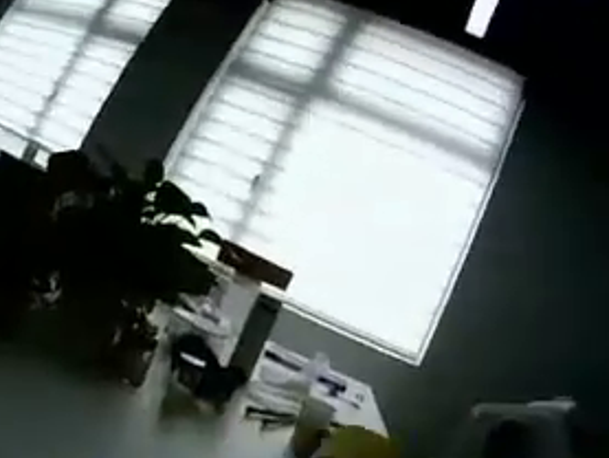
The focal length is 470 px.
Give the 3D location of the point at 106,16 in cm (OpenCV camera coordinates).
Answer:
(-144.7, -150.1, 283.2)

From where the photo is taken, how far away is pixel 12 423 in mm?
403

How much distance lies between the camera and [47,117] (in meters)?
2.746

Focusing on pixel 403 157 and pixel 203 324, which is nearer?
pixel 203 324

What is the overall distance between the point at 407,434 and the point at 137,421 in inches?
76.41

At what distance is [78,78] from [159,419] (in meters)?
2.832

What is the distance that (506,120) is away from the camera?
7.970 ft

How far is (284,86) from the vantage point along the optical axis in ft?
8.522

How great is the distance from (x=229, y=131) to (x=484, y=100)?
57.92 inches

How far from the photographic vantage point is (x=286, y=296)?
2.411 metres

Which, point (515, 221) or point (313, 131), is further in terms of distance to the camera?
point (313, 131)

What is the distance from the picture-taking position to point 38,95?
278.9cm

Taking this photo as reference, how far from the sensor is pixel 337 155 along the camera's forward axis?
2.504 meters

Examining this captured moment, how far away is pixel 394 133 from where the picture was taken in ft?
8.169

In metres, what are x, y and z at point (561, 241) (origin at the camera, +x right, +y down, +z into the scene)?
(1.387, 0.048, 2.236)

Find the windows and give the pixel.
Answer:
(355, 172)

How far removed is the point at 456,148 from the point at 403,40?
0.747m

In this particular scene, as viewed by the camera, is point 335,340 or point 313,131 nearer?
point 335,340
